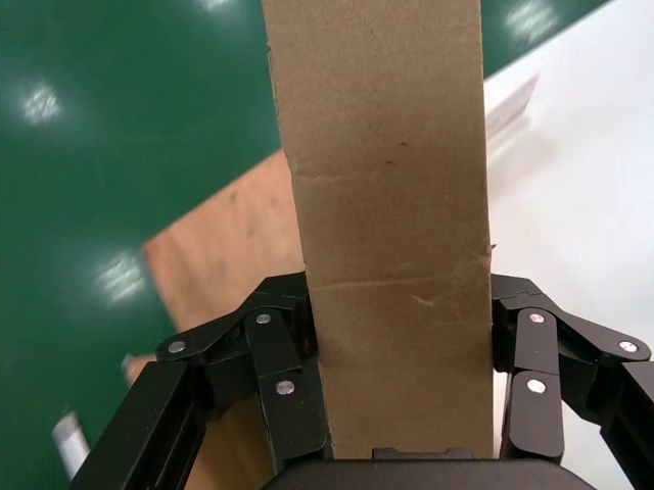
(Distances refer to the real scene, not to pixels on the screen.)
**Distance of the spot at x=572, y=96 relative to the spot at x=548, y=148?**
2.8 inches

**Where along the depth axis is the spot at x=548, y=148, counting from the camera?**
21.0 inches

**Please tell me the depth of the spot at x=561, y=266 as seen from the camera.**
20.6 inches

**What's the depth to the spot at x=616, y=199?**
20.2 inches

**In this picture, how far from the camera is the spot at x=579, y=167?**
20.6 inches

